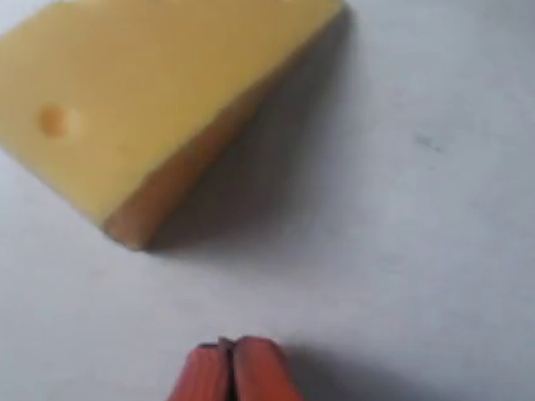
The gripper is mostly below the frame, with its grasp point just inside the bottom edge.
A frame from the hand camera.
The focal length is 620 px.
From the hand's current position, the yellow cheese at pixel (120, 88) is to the left.
